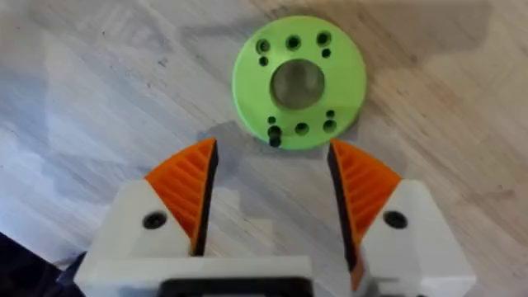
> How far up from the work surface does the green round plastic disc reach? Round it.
0.02 m.
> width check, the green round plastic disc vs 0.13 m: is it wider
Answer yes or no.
No.
